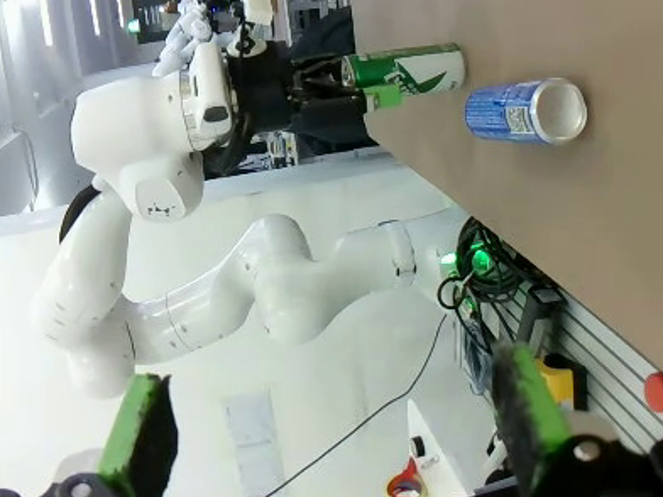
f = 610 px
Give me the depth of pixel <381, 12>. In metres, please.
0.892 metres.

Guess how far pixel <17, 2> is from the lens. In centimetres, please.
362.2 centimetres.

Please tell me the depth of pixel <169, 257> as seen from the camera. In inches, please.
73.7 inches.

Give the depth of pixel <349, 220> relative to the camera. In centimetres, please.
195.6 centimetres.

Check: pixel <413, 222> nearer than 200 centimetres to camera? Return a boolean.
True

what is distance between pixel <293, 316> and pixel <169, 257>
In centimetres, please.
106.5 centimetres.

